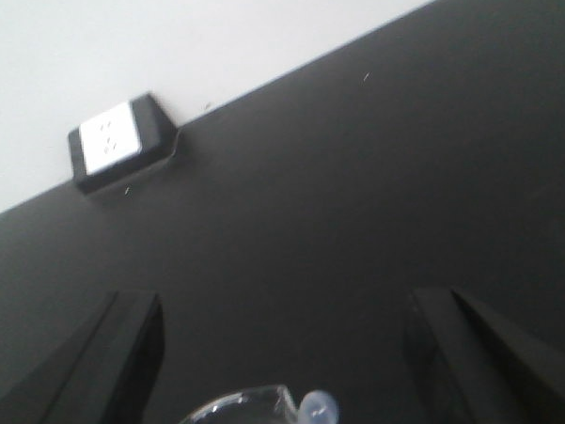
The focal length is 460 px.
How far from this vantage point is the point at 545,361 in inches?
3.13

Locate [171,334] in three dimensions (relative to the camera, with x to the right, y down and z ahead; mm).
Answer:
(-87, 96, 366)

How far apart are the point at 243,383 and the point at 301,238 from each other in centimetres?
12.5

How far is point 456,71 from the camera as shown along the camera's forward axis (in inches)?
17.90

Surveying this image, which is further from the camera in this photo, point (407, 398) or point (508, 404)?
point (407, 398)

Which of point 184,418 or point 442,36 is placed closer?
point 184,418

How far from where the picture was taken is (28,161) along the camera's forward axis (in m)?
0.70

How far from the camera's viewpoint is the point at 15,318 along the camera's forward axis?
1.617 feet

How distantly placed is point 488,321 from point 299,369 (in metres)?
0.21

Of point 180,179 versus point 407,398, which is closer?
point 407,398

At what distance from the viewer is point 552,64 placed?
1.307 feet

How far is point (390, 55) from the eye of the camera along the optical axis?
541mm

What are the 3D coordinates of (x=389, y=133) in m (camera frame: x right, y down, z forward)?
(0.100, -0.073, 0.430)

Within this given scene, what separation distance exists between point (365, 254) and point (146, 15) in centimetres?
44.2

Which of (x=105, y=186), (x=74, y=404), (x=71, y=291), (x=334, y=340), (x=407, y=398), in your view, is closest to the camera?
(x=74, y=404)

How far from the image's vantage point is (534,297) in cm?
25.8

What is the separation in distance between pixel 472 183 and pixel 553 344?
0.14 metres

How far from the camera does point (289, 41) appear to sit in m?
0.62

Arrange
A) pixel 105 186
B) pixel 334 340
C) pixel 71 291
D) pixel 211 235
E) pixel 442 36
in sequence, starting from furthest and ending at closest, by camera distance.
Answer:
pixel 105 186 > pixel 442 36 > pixel 71 291 > pixel 211 235 > pixel 334 340

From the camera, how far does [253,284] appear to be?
0.37m

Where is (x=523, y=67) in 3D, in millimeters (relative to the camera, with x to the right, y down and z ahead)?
(214, -129, 413)

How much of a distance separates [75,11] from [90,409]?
0.62 metres

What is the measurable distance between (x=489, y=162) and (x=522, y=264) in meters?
0.10
